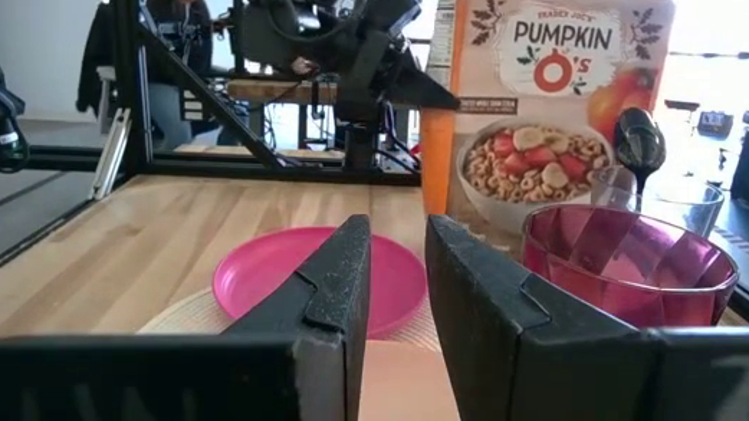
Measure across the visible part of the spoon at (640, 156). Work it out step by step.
Actual size ~ 3.4 cm
Endpoints: (623, 163), (664, 148)
Apparent size = sqrt((664 - 623)**2 + (163 - 148)**2) = 44 px
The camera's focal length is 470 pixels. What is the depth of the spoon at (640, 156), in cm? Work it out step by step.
Depth = focal length * actual size / apparent size = 470 * 3.4 / 44 = 36.3 cm
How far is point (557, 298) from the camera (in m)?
0.07
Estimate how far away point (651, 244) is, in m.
0.24
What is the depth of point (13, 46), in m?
4.03
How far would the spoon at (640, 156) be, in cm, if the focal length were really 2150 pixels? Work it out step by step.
Depth = focal length * actual size / apparent size = 2150 * 3.4 / 44 = 166.1 cm
